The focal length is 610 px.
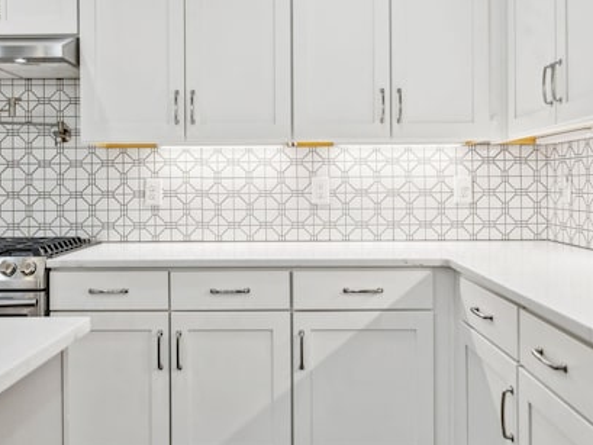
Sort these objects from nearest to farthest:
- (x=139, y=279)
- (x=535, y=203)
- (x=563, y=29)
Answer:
1. (x=563, y=29)
2. (x=139, y=279)
3. (x=535, y=203)

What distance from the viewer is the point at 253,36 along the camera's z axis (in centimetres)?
248

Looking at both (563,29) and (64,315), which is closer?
(563,29)

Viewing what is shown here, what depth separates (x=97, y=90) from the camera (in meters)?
2.51

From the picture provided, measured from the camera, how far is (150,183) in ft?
9.34

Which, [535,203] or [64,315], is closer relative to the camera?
[64,315]

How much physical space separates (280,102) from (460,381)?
127cm

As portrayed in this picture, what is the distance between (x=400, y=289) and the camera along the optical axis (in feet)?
7.43

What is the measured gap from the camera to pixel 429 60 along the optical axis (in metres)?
2.48

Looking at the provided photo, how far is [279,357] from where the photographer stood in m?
2.28

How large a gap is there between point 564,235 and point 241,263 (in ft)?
4.67

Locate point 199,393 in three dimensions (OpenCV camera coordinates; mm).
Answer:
(-358, 628, 2295)

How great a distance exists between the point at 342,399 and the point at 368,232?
2.75ft

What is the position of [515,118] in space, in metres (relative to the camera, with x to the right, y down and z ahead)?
(0.86, -0.41, 2.39)

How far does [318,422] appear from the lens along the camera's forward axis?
230 centimetres

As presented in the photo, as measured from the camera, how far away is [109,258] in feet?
7.46

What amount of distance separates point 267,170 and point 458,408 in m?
1.29

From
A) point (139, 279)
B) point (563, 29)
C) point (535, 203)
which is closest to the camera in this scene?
point (563, 29)

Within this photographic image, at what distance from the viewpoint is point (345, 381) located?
2285 millimetres

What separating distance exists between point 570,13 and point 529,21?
0.36 m

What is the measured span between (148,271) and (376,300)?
843 mm

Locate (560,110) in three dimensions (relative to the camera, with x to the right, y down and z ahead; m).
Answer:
(0.84, -0.36, 1.95)

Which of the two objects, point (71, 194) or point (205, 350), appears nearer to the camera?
point (205, 350)
